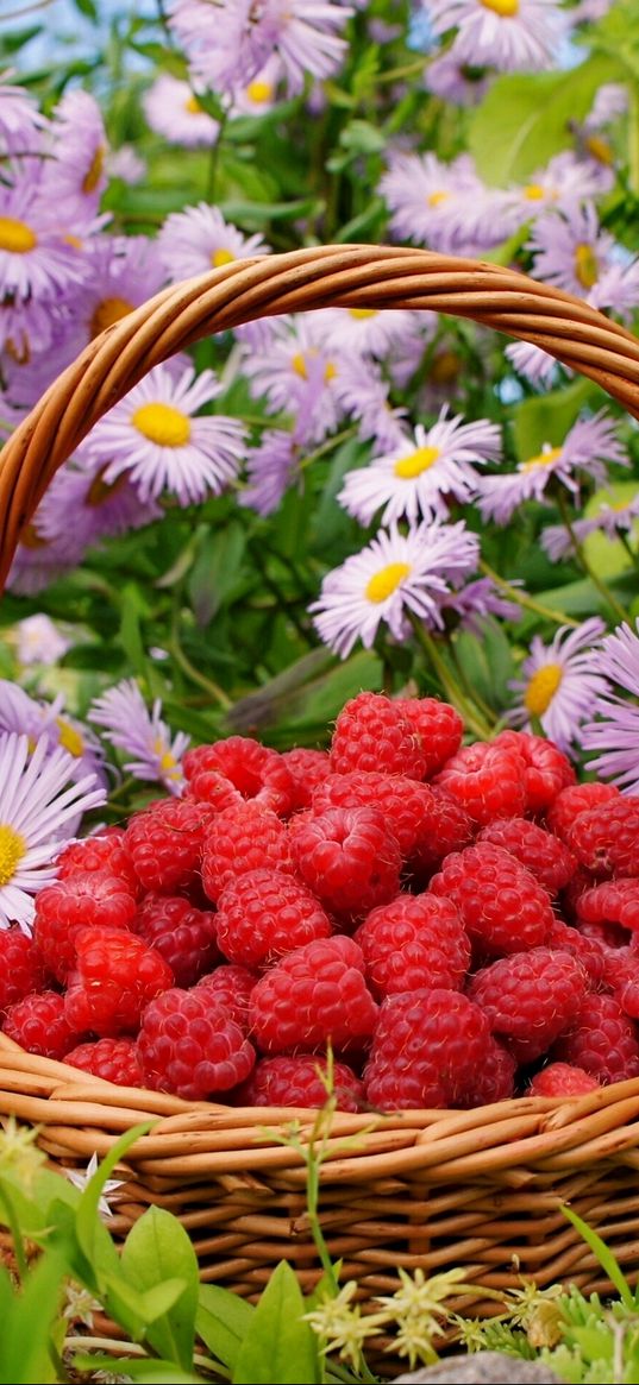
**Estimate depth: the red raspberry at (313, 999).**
The camera is separated from the red raspberry at (313, 999) by 15.6 inches.

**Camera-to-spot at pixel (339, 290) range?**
Seen from the camera, the spot at pixel (339, 290) lies at a depth of 17.5 inches.

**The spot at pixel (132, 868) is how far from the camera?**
From where the picture was taken, the spot at pixel (132, 868) is about 17.9 inches away.

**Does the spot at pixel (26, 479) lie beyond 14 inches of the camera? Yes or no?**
yes

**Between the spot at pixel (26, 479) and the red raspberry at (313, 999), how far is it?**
distance from the red raspberry at (313, 999) to the spot at pixel (26, 479) is roughly 4.7 inches

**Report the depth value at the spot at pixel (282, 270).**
The photo places the spot at pixel (282, 270) at a depth of 17.5 inches.

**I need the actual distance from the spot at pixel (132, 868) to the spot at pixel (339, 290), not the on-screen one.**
Taking depth into account, the spot at pixel (132, 868) and the spot at pixel (339, 290) are 4.8 inches apart.

